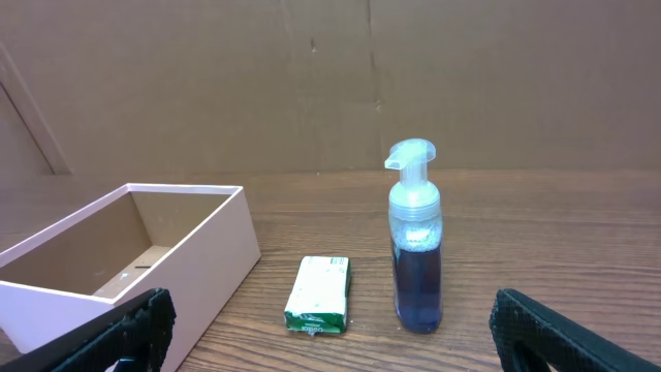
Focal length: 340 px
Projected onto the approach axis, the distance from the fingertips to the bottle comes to 153 mm.
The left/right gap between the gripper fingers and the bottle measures 65 mm right.
